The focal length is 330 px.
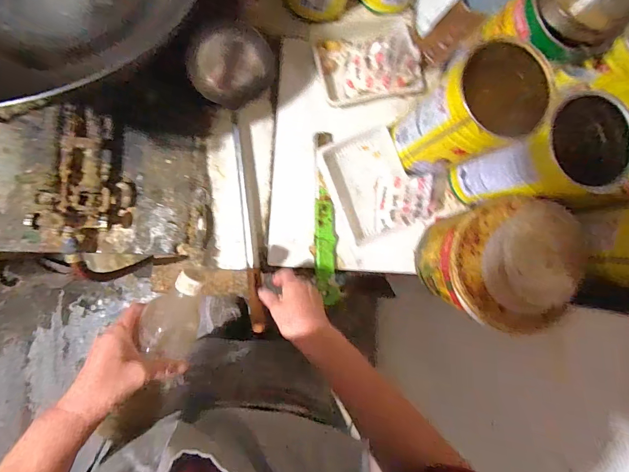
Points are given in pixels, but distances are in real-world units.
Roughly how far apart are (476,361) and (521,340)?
119 millimetres

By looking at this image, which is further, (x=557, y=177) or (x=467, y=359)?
(x=467, y=359)

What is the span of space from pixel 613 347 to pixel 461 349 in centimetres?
29.0

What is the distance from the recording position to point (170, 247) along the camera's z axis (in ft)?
1.819

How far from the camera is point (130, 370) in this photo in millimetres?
348

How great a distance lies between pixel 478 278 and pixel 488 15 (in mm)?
401

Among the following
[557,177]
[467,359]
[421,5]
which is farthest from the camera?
[467,359]

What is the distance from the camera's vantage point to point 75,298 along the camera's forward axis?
109.2 cm

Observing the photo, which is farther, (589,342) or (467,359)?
(467,359)

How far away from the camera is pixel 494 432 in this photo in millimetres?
608

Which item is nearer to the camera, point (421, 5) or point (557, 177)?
point (557, 177)

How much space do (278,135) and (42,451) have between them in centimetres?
50.7

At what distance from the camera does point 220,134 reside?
0.566 m

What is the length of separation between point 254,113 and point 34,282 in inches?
39.77

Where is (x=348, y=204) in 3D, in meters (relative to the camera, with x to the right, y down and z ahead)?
(0.060, -0.057, 0.596)

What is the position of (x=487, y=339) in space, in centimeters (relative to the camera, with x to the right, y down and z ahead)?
(32.6, 19.4, 64.0)

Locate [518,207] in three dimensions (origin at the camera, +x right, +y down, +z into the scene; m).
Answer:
(0.280, -0.040, 0.460)

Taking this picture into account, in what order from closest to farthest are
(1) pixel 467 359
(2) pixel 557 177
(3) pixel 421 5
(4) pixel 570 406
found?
(2) pixel 557 177 → (4) pixel 570 406 → (3) pixel 421 5 → (1) pixel 467 359

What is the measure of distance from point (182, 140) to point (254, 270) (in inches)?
9.90

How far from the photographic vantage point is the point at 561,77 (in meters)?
0.435

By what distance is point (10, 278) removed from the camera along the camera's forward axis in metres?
1.045

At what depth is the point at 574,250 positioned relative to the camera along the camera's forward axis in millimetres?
458

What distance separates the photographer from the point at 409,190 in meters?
0.560
